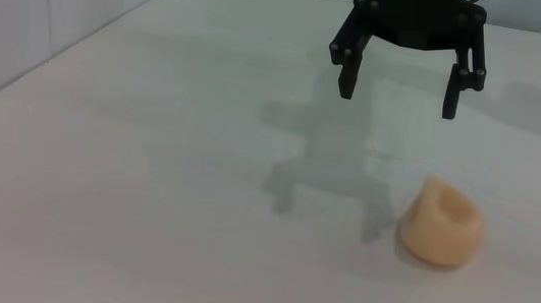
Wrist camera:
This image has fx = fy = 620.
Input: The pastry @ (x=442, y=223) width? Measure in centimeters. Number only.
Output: 5.1
